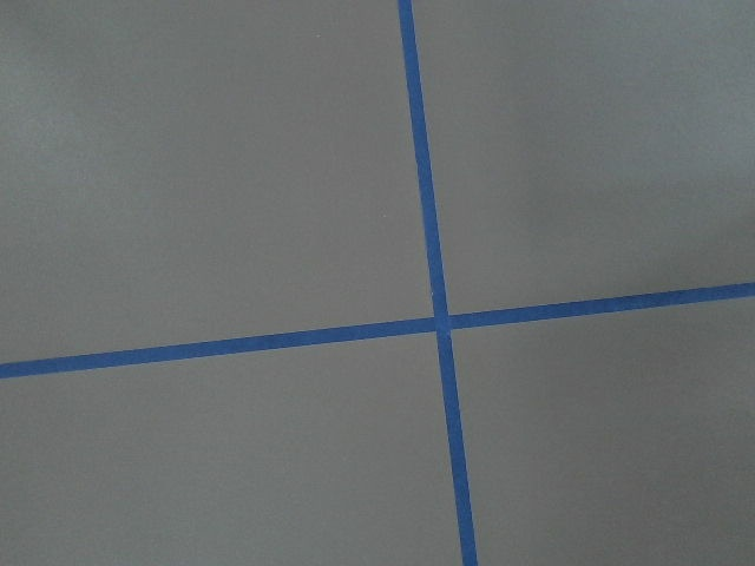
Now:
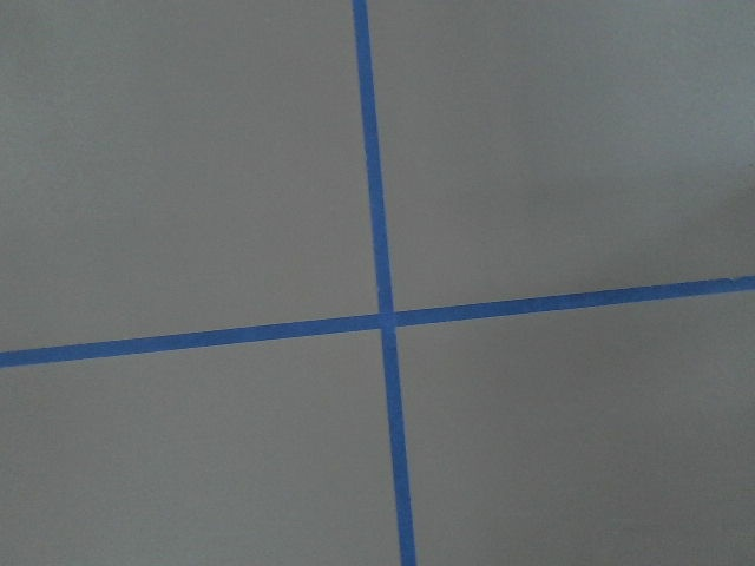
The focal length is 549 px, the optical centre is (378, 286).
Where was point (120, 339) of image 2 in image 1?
[186, 343]
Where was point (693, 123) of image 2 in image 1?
[733, 131]
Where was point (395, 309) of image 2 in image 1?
[450, 312]
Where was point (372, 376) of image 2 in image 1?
[428, 378]
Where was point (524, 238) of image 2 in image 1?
[573, 243]
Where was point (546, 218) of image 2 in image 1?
[594, 224]
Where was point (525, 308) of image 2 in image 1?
[575, 310]
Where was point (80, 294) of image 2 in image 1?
[146, 300]
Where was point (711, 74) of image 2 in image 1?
[750, 84]
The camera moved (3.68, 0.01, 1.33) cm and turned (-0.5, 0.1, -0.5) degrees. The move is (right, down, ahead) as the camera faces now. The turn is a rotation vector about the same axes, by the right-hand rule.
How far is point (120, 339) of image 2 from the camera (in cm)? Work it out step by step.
Match in image 1: (186, 343)
Lens distortion: small
With the camera's turn undone = (186, 343) rotated by (0.5, -0.1, 0.5) degrees = (185, 337)
Parallax in x = 185 - 120 = 65 px
Pixels from centre = 185 - 378 = -193 px
Depth = (focal length * move right - pixels from centre * move ahead) / parallax = (549 * 3.68 - (-193) * 1.33) / 65 = (2020.32 - (-256.69)) / 65 = 2277.01 / 65 = 35.0 cm
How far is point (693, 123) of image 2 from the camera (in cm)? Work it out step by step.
Match in image 1: (733, 131)
Lens distortion: small
With the camera's turn undone = (733, 131) rotated by (0.5, -0.1, 0.5) degrees = (734, 129)
Parallax in x = 734 - 693 = 41 px
Pixels from centre = 734 - 378 = 356 px
Depth = (focal length * move right - pixels from centre * move ahead) / parallax = (549 * 3.68 - 356 * 1.33) / 41 = (2020.32 - 473.48) / 41 = 1546.84 / 41 = 37.7 cm
